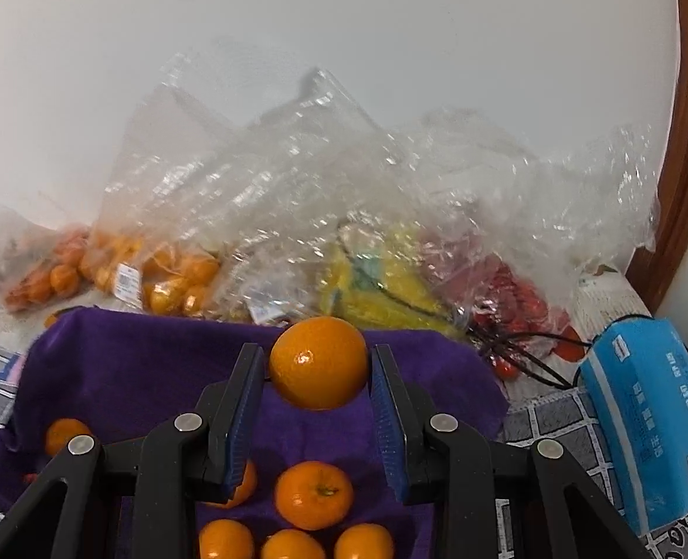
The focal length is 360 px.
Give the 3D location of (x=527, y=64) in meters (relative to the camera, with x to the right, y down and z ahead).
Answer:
(0.184, -0.205, 0.274)

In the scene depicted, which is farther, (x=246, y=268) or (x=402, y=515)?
(x=246, y=268)

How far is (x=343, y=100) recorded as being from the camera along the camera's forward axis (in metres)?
0.299

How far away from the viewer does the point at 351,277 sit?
29.1 centimetres

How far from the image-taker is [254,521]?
18.2 cm

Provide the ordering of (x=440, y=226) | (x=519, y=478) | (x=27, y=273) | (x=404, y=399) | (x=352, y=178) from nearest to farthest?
(x=519, y=478), (x=404, y=399), (x=440, y=226), (x=352, y=178), (x=27, y=273)

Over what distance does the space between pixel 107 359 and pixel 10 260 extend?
0.164m

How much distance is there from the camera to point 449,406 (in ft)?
0.715

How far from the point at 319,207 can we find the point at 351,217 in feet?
0.094

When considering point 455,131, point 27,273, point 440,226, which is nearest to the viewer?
point 455,131

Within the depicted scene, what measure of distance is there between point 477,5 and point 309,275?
295 mm

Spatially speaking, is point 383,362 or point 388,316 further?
point 388,316

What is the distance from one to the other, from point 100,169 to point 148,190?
123 mm

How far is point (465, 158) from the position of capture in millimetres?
184

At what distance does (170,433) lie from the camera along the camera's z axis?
0.070m

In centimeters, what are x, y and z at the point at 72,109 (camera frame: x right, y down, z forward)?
(-31.5, -19.8, 29.9)

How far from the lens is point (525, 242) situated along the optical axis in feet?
0.985

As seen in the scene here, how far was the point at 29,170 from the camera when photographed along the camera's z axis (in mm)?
343

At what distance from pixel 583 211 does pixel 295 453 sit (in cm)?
32.5

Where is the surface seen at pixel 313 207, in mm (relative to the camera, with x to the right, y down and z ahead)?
(-24, -58, 288)

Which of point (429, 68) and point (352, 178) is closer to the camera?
point (352, 178)

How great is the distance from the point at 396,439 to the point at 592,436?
223mm

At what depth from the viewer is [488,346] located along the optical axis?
26.4cm
